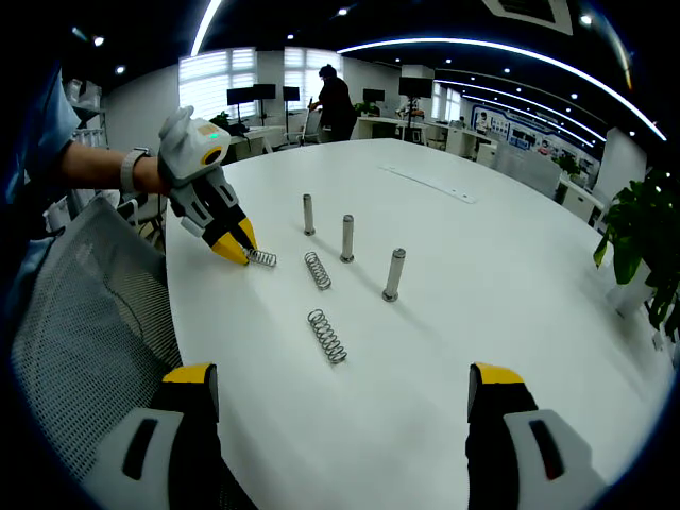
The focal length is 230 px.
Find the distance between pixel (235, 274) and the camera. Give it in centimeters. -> I'd estimate 25.4cm.
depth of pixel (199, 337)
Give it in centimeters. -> Its depth is about 18.2cm.
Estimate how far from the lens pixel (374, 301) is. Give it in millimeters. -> Approximately 229mm.
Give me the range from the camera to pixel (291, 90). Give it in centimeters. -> The depth is 355.8cm.
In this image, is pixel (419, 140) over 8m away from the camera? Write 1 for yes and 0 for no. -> 0
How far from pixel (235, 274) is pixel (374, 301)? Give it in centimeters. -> Close to 17.0cm.
